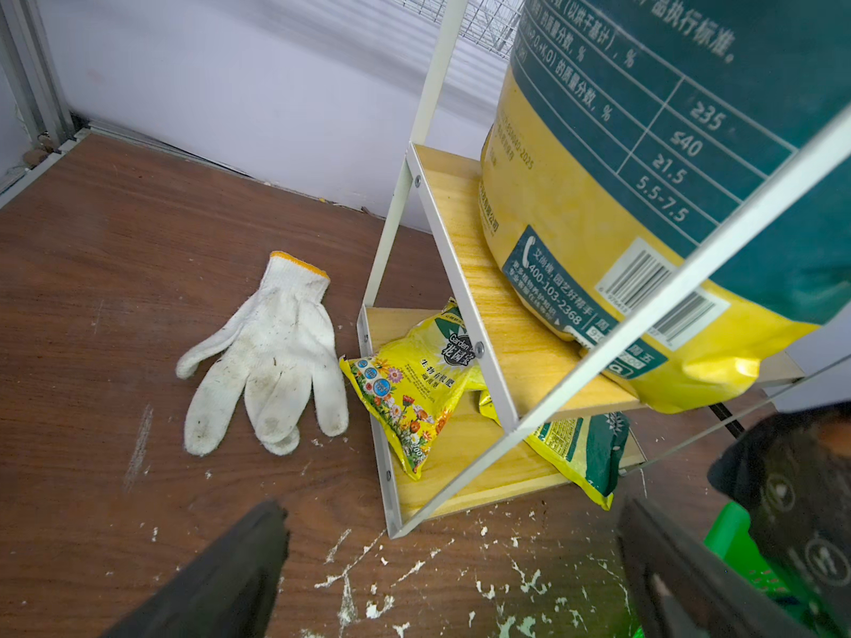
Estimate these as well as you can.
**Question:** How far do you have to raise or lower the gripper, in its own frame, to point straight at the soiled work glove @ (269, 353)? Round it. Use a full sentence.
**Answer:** The gripper's vertical error to the soiled work glove @ (269, 353), expressed in its own frame, is 9 cm down.

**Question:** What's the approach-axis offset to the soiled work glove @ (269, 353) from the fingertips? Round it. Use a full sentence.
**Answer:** Along the gripper's pointing direction, the soiled work glove @ (269, 353) lies ahead of the fingertips by 21 cm.

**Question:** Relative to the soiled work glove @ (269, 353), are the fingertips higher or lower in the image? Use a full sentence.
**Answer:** The fingertips are lower in the image.

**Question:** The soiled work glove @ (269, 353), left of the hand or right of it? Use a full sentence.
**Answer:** To line up with the soiled work glove @ (269, 353), the gripper must shift left.

